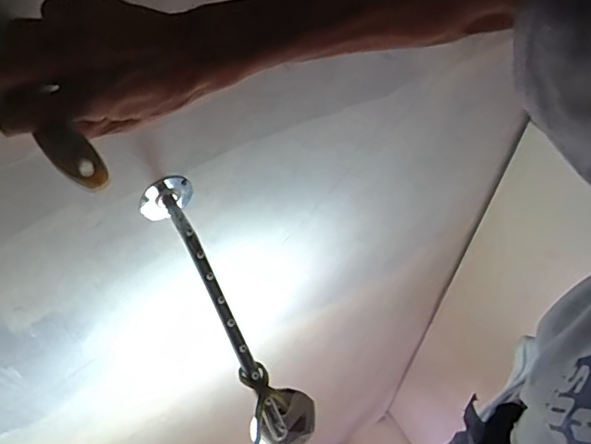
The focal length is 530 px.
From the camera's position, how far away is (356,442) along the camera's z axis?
8.382 ft

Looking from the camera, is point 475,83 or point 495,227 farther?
point 495,227

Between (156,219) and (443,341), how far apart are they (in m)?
1.27

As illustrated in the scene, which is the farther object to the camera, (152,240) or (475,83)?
(475,83)

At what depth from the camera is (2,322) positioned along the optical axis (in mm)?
630

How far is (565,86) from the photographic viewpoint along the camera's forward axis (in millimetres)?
323

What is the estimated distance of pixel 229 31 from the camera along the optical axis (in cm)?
35.4

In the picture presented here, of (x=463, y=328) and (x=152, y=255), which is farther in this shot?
(x=463, y=328)

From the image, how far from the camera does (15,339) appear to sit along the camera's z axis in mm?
669

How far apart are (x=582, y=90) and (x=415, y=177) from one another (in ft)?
2.07

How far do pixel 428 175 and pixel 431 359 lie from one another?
1036mm

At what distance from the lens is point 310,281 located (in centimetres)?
104.1

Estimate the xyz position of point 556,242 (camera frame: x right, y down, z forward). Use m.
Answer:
(0.539, 0.042, 1.096)

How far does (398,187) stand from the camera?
946mm

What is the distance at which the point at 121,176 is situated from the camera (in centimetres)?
58.4

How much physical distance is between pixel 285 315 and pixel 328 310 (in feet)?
0.43

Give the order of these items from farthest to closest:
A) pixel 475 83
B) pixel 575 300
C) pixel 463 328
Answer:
pixel 463 328 → pixel 475 83 → pixel 575 300

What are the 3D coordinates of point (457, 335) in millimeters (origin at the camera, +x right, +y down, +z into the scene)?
(495, 347, 1621)

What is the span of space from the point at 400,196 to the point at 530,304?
56.1 centimetres

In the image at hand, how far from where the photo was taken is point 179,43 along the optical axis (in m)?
0.34

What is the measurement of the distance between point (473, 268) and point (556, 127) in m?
1.06

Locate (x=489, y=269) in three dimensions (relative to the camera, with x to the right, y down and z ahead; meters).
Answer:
(0.478, 0.117, 1.313)

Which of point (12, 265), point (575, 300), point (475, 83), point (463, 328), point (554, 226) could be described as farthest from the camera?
point (463, 328)
